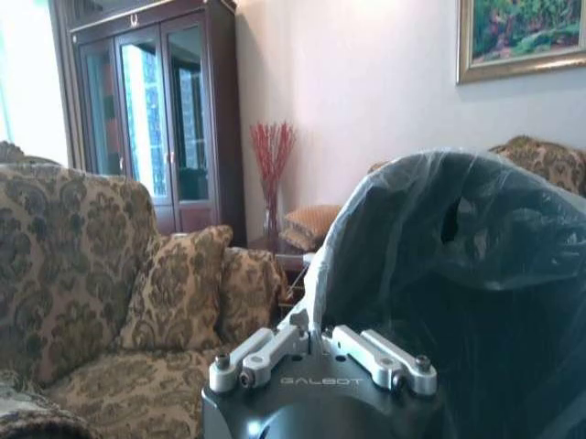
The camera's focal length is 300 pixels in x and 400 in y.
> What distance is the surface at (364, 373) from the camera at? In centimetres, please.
Somewhere near 13.3 centimetres.
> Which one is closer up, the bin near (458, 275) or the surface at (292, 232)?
Going with the bin near (458, 275).
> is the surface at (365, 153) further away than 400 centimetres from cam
No
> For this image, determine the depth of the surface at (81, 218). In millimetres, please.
Around 1163 millimetres.
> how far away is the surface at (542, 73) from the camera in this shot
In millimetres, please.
The depth is 2026 millimetres.
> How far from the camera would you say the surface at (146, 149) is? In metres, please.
Approximately 2.695 metres.
